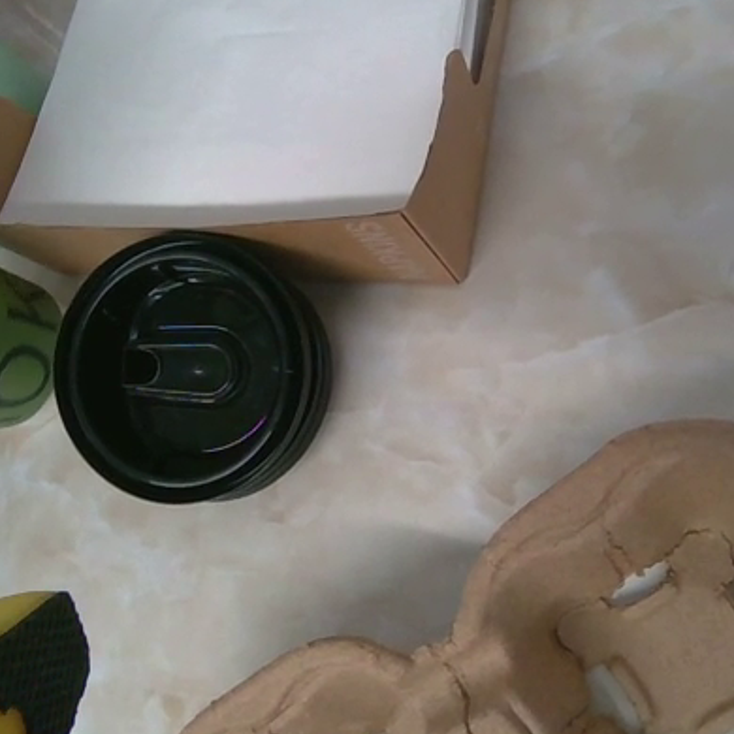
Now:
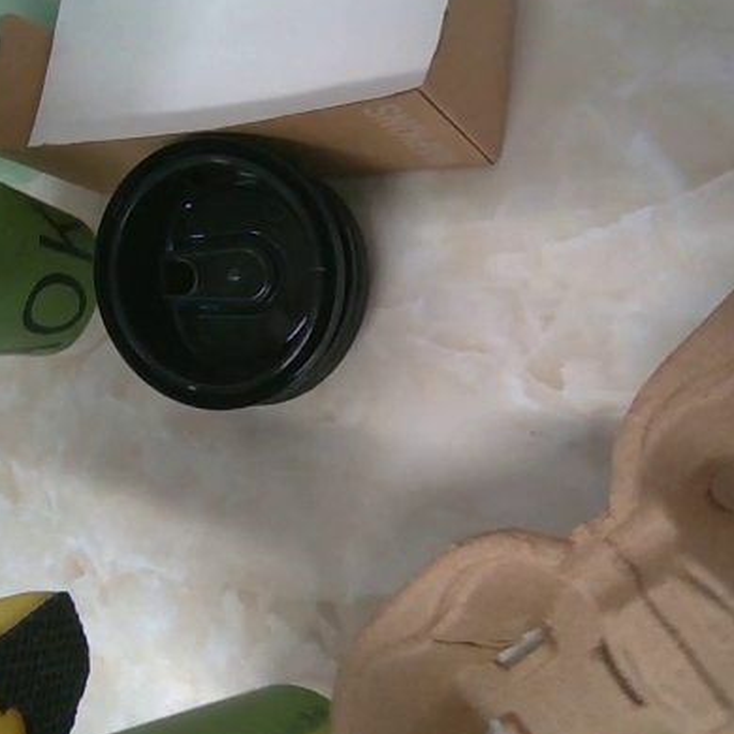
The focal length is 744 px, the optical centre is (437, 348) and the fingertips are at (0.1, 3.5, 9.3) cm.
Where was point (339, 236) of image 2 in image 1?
[308, 341]
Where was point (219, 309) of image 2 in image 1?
[177, 402]
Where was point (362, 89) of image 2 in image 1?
[346, 205]
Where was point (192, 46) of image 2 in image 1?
[179, 146]
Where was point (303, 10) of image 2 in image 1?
[293, 126]
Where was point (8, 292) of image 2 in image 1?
out of view
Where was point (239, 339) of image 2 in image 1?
[195, 433]
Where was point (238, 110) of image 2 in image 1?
[220, 211]
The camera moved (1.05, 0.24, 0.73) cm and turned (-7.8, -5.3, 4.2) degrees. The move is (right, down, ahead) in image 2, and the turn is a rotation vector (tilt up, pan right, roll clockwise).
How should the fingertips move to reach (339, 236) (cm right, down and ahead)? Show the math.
In image 1: (308, 341)
Lens distortion: small
Corrected for the turn = (308, 341) rotated by (7.8, 5.3, -4.2) degrees = (373, 247)
Disparity in x = 373 - 339 = 34 px
Pixels from centre = 373 - 437 = -64 px
Depth = (focal length * move right - pixels from centre * move ahead) / disparity = (744 * 1.05 - (-64) * 0.73) / 34 = (781.2 - (-46.72)) / 34 = 827.92 / 34 = 24.4 cm
Right of the camera = (x - centre x) * depth / focal length = (339 - 437) * 24.4 / 744 = -3.2 cm
Down from the camera = (y - centre y) * depth / focal length = (236 - 348) * 24.4 / 744 = -3.7 cm
Offset = (right, down, depth) - fingertips = (-3.2, -3.7, 24.4) - (0.1, 3.5, 9.3) = (-3.3, -7.2, 15.1) cm
If I closed now, would that point be between the fingertips? no
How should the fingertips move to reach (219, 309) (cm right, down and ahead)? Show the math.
In image 1: (177, 402)
Lens distortion: small
Corrected for the turn = (177, 402) rotated by (7.8, 5.3, -4.2) degrees = (253, 316)
Disparity in x = 253 - 219 = 34 px
Pixels from centre = 253 - 437 = -184 px
Depth = (focal length * move right - pixels from centre * move ahead) / disparity = (744 * 1.05 - (-184) * 0.73) / 34 = (781.2 - (-134.32)) / 34 = 915.52 / 34 = 26.9 cm
Right of the camera = (x - centre x) * depth / focal length = (219 - 437) * 26.9 / 744 = -7.9 cm
Down from the camera = (y - centre y) * depth / focal length = (309 - 348) * 26.9 / 744 = -1.4 cm
Offset = (right, down, depth) - fingertips = (-7.9, -1.4, 26.9) - (0.1, 3.5, 9.3) = (-8.0, -4.9, 17.6) cm
If I closed now, would that point be between the fingertips? no
